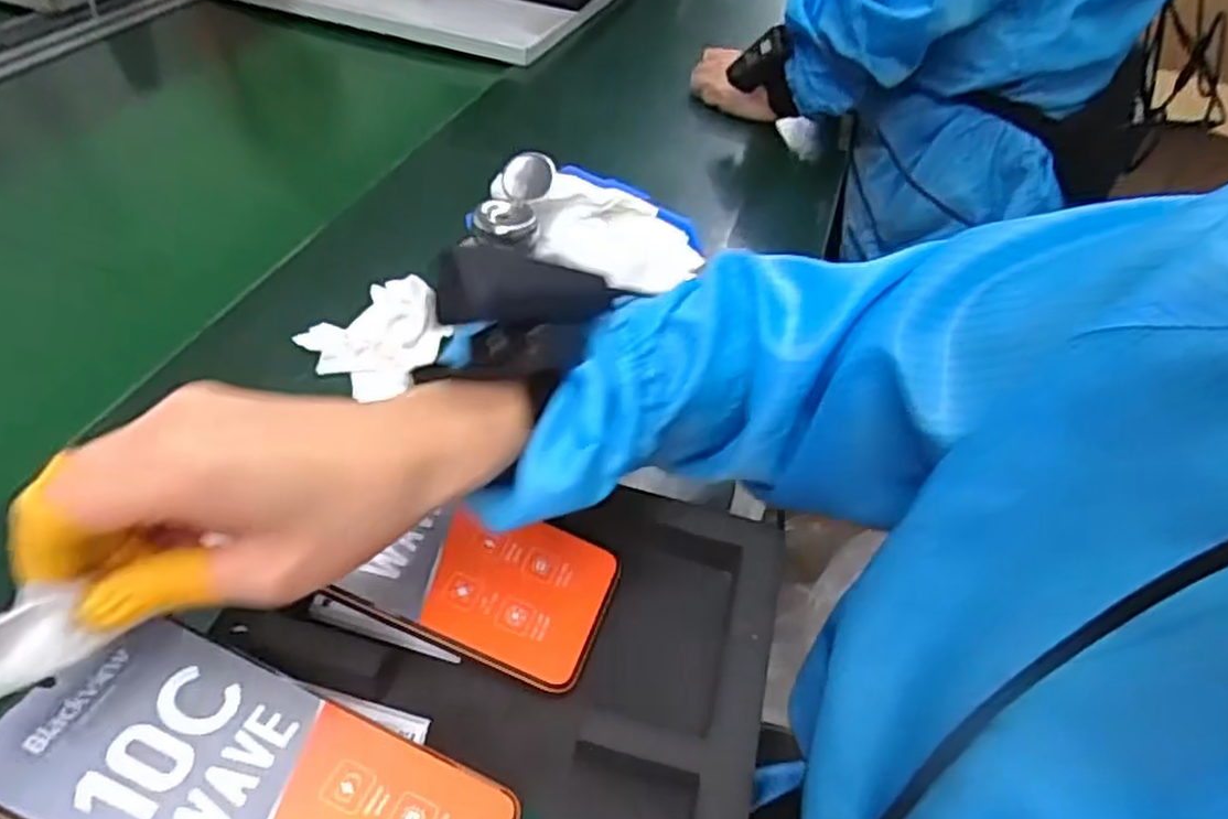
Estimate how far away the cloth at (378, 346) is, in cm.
53.0
